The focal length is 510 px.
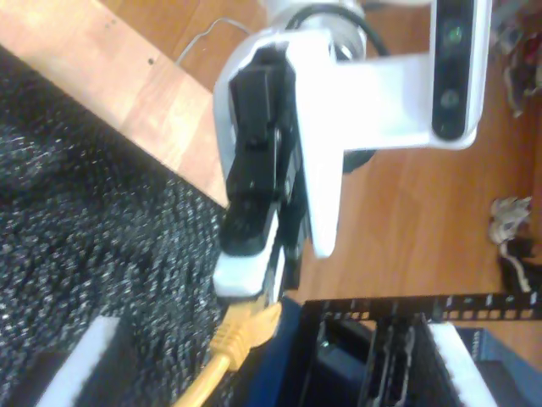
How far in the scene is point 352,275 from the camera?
8.195ft

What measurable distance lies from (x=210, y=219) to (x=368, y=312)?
0.24 metres

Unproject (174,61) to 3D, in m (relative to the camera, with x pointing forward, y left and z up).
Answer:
(1.899, 0.375, 0.513)

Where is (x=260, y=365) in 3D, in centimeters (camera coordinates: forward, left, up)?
(60.0, 1.9, -19.0)

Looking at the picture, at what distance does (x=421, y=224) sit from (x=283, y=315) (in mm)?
2400

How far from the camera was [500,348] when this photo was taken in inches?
21.14

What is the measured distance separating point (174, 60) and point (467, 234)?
2256 millimetres

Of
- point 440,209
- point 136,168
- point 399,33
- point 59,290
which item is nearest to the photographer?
point 59,290

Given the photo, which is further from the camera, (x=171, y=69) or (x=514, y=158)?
(x=514, y=158)

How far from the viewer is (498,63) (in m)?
3.87

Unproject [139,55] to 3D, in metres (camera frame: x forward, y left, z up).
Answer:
(0.676, 0.179, 0.190)

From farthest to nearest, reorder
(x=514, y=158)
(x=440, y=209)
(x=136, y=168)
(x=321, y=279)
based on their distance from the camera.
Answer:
1. (x=514, y=158)
2. (x=440, y=209)
3. (x=321, y=279)
4. (x=136, y=168)

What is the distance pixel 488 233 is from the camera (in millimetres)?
3528

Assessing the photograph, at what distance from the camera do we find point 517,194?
12.765ft

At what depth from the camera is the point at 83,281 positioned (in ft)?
1.56

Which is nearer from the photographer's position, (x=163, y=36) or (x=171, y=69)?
(x=171, y=69)

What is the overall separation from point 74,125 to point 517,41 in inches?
164.02

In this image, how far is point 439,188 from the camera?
3149 millimetres

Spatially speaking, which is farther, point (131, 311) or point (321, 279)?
point (321, 279)

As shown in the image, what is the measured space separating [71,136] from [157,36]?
1491mm

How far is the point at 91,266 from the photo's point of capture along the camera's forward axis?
1.578ft

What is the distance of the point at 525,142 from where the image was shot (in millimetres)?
4081

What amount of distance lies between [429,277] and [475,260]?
1.903 feet
